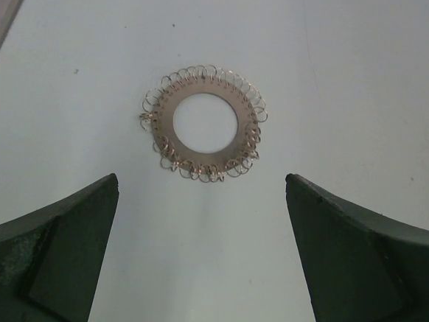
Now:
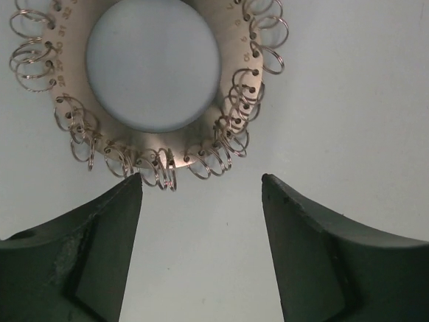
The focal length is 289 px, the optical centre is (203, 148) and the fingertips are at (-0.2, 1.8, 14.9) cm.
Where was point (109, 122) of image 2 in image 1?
[183, 148]
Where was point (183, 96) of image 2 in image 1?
[221, 135]
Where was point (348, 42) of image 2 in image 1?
[293, 107]
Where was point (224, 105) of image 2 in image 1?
[242, 138]
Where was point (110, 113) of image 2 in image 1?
[183, 145]
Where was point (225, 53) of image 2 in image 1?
[238, 115]
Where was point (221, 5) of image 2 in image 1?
[233, 96]
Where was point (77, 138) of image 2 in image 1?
[164, 156]
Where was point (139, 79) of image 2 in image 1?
[199, 128]
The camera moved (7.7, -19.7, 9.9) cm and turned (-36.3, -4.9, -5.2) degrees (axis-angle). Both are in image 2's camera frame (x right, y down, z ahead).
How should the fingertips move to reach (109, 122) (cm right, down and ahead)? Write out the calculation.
Match in image 1: (183, 148)
Lens distortion: small
Corrected for the turn = (183, 148) rotated by (36.3, 4.9, 5.2) degrees = (217, -65)
Disparity in y = -65 − 122 = -187 px
Pixels from centre = -65 − 148 = -213 px
Depth = (focal length × move down − pixels from centre × move ahead) / disparity = (289 × (-19.7) − (-213) × 9.9) / (-187) = (-5693.3 − (-2108.7)) / (-187) = -3584.6 / (-187) = 19.2 cm
Right of the camera = (x − centre x) × depth / focal length = (109 − 203) × 19.2 / 289 = -6.2 cm
Down from the camera = (y − centre y) × depth / focal length = (122 − 148) × 19.2 / 289 = -1.7 cm
From the fingertips = (right, down, depth) − fingertips = (-6.2, -1.7, 19.2) − (-0.2, 1.8, 14.9) = (-6.0, -3.5, 4.3) cm
Between the fingers? no
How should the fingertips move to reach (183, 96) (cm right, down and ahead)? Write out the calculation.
Match in image 1: (221, 135)
Lens distortion: small
Corrected for the turn = (221, 135) rotated by (36.3, 4.9, 5.2) degrees = (267, -82)
Disparity in y = -82 − 96 = -178 px
Pixels from centre = -82 − 148 = -230 px
Depth = (focal length × move down − pixels from centre × move ahead) / disparity = (289 × (-19.7) − (-230) × 9.9) / (-178) = (-5693.3 − (-2277)) / (-178) = -3416.3 / (-178) = 19.2 cm
Right of the camera = (x − centre x) × depth / focal length = (183 − 203) × 19.2 / 289 = -1.3 cm
Down from the camera = (y − centre y) × depth / focal length = (96 − 148) × 19.2 / 289 = -3.5 cm
From the fingertips = (right, down, depth) − fingertips = (-1.3, -3.5, 19.2) − (-0.2, 1.8, 14.9) = (-1.1, -5.3, 4.3) cm
Between the fingers? no
